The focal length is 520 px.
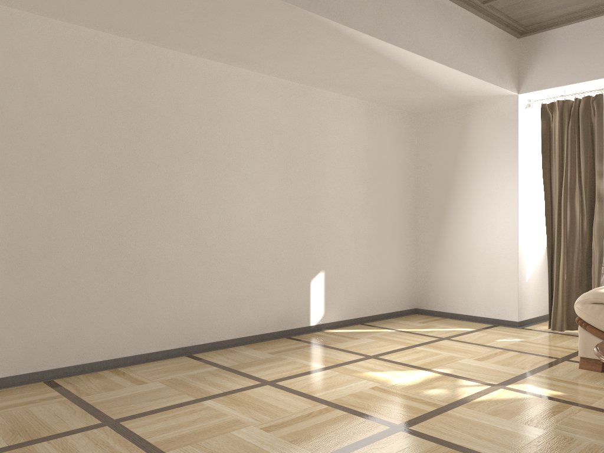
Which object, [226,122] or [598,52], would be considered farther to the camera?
[598,52]

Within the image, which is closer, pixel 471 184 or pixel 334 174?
pixel 334 174

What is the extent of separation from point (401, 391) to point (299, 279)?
6.14 feet

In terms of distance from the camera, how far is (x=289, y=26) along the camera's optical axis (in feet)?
11.4

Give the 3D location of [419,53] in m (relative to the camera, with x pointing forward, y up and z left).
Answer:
(4.03, 1.33, -0.91)

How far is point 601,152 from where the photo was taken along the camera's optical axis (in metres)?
4.71

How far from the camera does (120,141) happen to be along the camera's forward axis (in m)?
3.65

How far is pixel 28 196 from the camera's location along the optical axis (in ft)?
10.7

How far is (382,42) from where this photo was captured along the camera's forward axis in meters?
3.75

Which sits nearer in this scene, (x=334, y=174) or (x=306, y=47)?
(x=306, y=47)

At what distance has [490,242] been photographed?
537cm

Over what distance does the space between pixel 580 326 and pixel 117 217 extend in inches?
130

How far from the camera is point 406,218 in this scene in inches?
233

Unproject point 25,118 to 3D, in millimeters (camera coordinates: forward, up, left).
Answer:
(3235, 669, 1713)

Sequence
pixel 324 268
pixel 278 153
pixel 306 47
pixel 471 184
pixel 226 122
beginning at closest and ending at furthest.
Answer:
1. pixel 306 47
2. pixel 226 122
3. pixel 278 153
4. pixel 324 268
5. pixel 471 184

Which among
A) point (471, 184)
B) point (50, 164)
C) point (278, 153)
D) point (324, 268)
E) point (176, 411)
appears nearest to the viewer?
point (176, 411)

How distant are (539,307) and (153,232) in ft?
13.2

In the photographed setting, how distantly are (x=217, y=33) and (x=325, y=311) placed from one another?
8.85 feet

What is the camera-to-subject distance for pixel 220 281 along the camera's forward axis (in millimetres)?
4207

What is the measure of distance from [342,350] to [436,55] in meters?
2.47

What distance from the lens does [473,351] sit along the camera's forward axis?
412 centimetres

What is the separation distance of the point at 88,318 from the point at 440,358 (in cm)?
252

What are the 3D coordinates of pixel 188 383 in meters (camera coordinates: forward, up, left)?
(3.24, -0.97, 0.70)
